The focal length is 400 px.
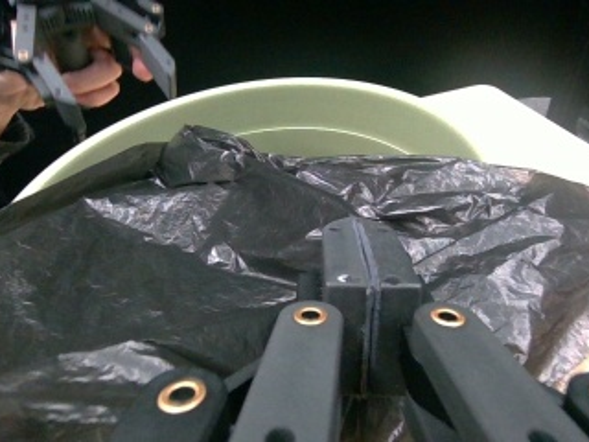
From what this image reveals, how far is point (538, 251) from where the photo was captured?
5.29 inches

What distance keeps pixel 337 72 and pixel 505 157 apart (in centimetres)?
79.9

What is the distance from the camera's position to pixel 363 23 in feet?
3.620

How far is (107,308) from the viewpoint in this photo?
13.8cm

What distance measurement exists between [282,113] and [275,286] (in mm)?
153

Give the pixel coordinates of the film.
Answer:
(155, 256)

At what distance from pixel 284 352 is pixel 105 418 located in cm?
5.4

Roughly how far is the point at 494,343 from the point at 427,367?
0.45 inches

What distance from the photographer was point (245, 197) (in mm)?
181

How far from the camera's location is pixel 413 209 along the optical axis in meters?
0.164

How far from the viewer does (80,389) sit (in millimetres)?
96

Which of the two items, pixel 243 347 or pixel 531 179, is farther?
pixel 531 179

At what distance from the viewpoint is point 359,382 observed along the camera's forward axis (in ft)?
0.273

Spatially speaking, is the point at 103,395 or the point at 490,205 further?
the point at 490,205

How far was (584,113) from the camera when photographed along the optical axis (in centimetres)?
138.9

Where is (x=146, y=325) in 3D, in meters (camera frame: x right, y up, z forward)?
(-0.045, -0.032, 0.125)

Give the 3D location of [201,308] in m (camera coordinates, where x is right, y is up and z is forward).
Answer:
(-0.030, -0.028, 0.130)

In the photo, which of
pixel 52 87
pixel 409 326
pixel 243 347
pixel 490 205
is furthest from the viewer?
pixel 52 87
